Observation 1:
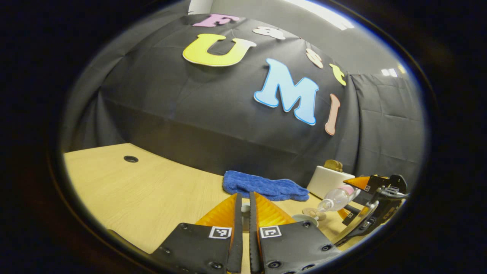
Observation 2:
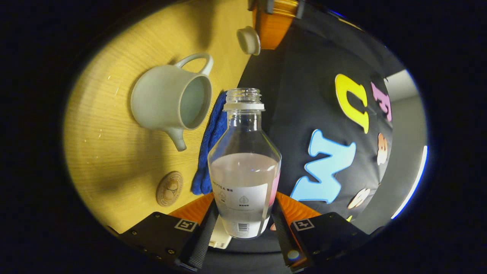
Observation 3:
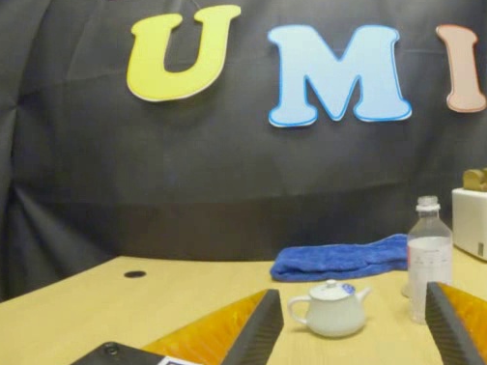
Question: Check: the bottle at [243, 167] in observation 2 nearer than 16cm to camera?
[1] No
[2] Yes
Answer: [2]

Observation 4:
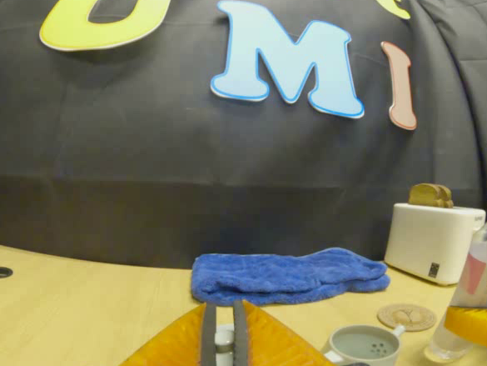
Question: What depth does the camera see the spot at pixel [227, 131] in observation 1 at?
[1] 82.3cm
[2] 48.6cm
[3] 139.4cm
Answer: [2]

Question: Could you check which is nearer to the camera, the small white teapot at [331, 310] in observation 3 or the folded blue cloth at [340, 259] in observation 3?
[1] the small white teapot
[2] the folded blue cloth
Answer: [1]

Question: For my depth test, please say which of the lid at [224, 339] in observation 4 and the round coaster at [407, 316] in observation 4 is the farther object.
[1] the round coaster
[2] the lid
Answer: [1]

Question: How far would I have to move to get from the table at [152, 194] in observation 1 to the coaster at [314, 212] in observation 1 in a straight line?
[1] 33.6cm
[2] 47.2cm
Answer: [2]

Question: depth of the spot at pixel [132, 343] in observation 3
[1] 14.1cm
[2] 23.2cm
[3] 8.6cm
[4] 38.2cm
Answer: [4]

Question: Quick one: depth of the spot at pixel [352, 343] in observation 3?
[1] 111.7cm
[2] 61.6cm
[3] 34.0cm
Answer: [3]

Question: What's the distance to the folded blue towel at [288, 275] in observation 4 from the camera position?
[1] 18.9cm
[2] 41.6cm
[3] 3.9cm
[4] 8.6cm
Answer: [2]

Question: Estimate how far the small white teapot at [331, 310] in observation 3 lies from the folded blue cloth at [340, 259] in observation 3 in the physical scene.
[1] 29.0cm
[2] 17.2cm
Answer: [1]

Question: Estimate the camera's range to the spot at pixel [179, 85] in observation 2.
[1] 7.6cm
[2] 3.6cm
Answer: [1]

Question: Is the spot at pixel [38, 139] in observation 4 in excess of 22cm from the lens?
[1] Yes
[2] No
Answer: [1]

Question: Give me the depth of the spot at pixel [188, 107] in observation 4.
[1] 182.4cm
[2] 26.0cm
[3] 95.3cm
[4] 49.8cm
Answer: [4]

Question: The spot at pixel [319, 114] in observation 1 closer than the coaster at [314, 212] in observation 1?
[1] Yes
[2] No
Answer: [2]

